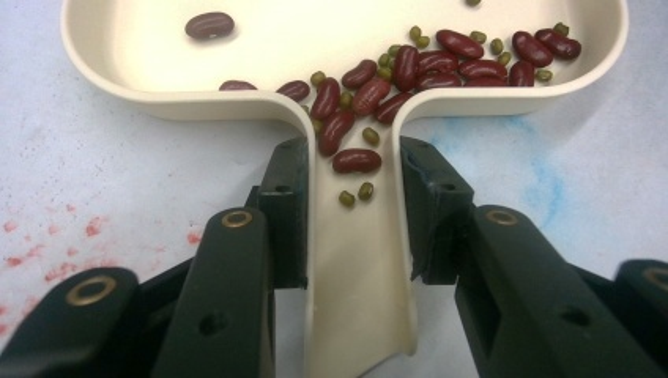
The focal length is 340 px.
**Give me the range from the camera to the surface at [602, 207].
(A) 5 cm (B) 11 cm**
B

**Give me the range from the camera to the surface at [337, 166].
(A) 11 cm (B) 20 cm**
A

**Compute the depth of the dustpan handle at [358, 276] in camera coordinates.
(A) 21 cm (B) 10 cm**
B

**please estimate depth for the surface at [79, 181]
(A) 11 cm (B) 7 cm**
A

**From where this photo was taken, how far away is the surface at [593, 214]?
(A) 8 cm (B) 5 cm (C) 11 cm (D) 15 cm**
C

